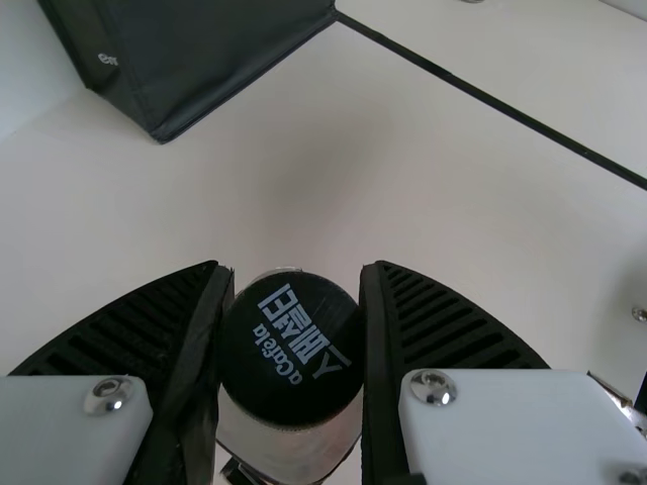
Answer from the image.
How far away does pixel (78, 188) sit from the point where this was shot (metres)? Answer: The camera is 0.362 m from pixel (78, 188).
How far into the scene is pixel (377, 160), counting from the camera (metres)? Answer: Somewhere near 0.401 m.
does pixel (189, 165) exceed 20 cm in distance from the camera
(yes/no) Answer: yes
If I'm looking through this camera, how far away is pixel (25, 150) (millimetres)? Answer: It's 376 mm away.
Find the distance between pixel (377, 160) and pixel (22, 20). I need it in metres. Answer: The distance is about 0.347 m.
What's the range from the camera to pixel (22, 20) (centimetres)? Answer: It's roughly 35.0 cm from the lens.
